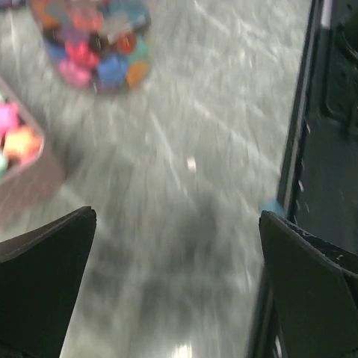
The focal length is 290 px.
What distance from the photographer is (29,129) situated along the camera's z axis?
0.659 feet

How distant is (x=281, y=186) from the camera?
0.778ft

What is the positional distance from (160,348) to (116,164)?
129mm

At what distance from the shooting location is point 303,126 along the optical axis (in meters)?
0.263

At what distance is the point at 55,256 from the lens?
10.7 cm

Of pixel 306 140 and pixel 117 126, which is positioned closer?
pixel 117 126

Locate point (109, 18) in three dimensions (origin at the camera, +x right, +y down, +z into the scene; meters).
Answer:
(-0.043, -0.100, 0.183)

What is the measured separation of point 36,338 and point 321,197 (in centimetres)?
21.9

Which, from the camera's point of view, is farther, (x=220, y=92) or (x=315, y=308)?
(x=220, y=92)

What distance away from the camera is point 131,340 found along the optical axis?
182 millimetres

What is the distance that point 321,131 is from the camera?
260 millimetres

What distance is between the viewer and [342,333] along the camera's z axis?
68mm

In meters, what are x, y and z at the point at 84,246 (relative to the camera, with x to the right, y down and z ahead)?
(-0.044, 0.032, 0.137)

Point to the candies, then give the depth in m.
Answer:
(93, 45), 0.190 m

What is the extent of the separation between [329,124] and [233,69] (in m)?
0.103

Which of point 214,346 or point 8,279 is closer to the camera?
point 8,279

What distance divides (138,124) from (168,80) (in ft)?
0.169

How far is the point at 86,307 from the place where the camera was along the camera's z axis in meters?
0.184
